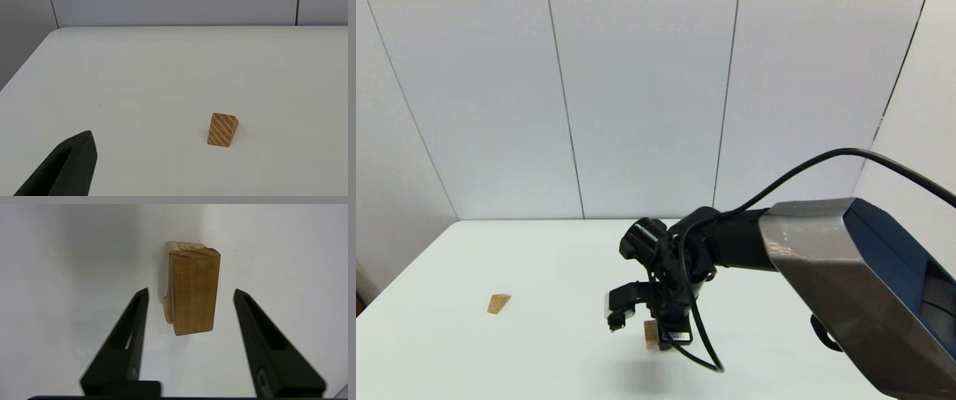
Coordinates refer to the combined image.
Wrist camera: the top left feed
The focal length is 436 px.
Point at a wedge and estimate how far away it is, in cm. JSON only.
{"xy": [221, 129], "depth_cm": 46.6}
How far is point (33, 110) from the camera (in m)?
0.52
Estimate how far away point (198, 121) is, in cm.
50.1
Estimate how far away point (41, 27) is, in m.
0.72
